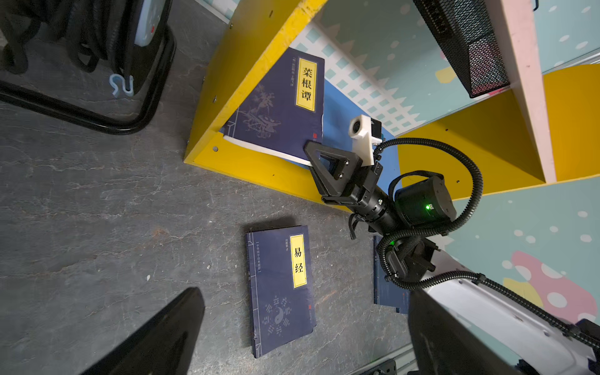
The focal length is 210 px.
Input: Please report the distance between the lens and the thin navy book located at column 275, row 107.
Output: 26.9 centimeters
Input: How far away does the spot at column 541, row 105 sit from the point where this was shot?
Output: 20.1 centimeters
Input: What distance is there between the spot at column 541, row 105 and the thin navy book located at column 275, row 107?
Output: 27.4 centimeters
Input: From the viewpoint of this shot, is the spot at column 510, row 311 under 12 centimeters away?
Output: No
Input: For this image, is the spot at column 443, row 61 less than 100 centimeters away from the camera?
Output: Yes
